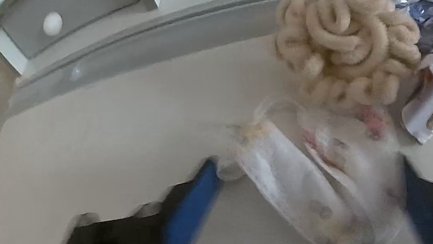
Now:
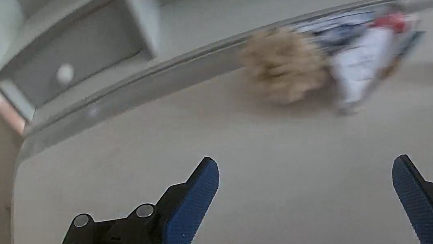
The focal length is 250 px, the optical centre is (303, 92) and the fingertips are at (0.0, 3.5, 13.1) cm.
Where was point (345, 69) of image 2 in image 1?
out of view
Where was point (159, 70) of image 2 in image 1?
[160, 25]
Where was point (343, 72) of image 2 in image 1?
out of view
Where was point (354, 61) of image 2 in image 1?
out of view
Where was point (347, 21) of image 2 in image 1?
out of view
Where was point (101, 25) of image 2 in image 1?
out of view
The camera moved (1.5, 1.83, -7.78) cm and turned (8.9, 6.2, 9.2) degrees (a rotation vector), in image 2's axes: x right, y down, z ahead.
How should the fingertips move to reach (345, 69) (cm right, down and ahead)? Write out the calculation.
Match in image 1: out of view, so can't triangulate
Depth ≈ 18.0 cm
Right of the camera = (x - centre x) × depth / focal length = (345 - 303) × 18.0 / 250 = 3.0 cm
Down from the camera = (y - centre y) × depth / focal length = (69 - 92) × 18.0 / 250 = -1.7 cm
From the fingertips = (right, down, depth) - fingertips = (3.0, -1.7, 18.0) - (0.0, 3.5, 13.1) = (3.0, -5.2, 4.9) cm
Is that point where the fingertips would close? no
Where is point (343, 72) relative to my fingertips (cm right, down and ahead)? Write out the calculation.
Match in image 1: out of view, so can't triangulate
Depth ≈ 17.9 cm
Right of the camera ≈ 3.0 cm
Down from the camera ≈ -1.5 cm
From the fingertips = (right, down, depth) - fingertips = (3.0, -1.5, 17.9) - (0.0, 3.5, 13.1) = (3.0, -5.0, 4.8) cm
Is that point where the fingertips would close? no
